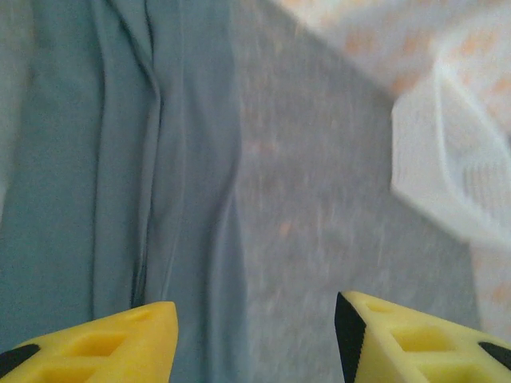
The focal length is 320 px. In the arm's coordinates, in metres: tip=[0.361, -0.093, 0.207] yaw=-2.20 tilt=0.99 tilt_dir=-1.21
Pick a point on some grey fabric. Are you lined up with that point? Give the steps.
Grey fabric: at (121, 215)
Where the gripper would land if lowered vertically: (96, 301)
Error right in the image: about 0.011 m
Error up in the image: about 0.068 m
Image right, in the arm's axes = (cos(yaw), sin(yaw)) = (cos(-2.20), sin(-2.20)) = (-0.589, -0.808)
Image up, in the arm's axes = (-sin(yaw), cos(yaw)) = (0.808, -0.589)
Move = error right * image right + error up * image up = 0.011 * (-0.589, -0.808) + 0.068 * (0.808, -0.589) = (0.048, -0.049) m
Goal = tip + move = (0.361, -0.093) + (0.048, -0.049) = (0.409, -0.142) m
Distance to move = sqrt(0.048^2 + (-0.049)^2) = 0.069 m
Lined up (within 0.02 m)? 0.069 >= 0.02, so no
